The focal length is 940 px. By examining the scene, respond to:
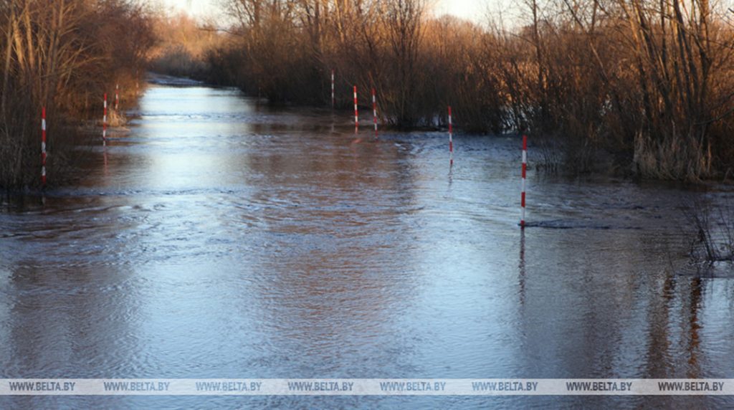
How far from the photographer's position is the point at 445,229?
38.8 feet

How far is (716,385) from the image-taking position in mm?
5871

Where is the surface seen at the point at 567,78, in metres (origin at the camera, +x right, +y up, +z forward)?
(4.83, 3.05, 22.73)

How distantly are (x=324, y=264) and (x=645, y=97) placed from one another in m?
11.0

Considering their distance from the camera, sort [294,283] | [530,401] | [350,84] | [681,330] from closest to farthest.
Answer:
[530,401] → [681,330] → [294,283] → [350,84]

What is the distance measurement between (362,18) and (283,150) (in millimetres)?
12324

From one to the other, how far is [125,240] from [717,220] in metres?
7.55

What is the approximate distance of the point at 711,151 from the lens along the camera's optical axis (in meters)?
17.8

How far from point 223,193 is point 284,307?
7.42 metres

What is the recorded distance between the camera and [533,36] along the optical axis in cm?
2502

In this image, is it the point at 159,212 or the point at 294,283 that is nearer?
the point at 294,283

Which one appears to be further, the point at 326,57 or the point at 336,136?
the point at 326,57

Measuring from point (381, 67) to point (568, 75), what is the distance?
32.8ft

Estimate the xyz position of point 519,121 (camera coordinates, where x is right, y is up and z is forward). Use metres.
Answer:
(4.30, 2.36, 26.62)

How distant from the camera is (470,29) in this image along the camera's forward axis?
30469 millimetres

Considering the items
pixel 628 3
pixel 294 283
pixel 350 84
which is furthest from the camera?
pixel 350 84

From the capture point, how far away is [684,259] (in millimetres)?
9906

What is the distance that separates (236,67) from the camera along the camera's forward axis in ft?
229

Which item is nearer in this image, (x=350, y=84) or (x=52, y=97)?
(x=52, y=97)

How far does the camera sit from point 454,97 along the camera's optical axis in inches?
1102

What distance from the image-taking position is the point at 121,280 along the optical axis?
884cm

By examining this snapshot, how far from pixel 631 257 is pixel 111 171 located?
440 inches

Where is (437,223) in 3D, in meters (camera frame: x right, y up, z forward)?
(0.92, -0.24, 12.26)
